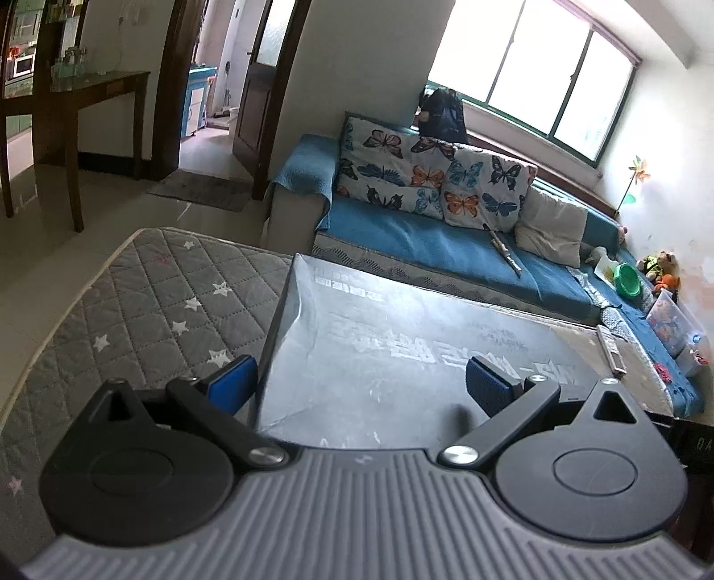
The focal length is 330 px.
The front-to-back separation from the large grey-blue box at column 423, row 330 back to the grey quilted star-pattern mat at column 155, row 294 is eight inches.
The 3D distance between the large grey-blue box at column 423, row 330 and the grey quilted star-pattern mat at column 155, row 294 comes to fifteen inches.
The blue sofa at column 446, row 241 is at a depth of sixty-one inches.
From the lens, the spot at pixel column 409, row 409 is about five inches away.
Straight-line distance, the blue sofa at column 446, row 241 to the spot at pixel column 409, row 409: fifty-eight inches.
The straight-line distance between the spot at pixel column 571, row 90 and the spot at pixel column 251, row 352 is one hundred twenty-nine inches.
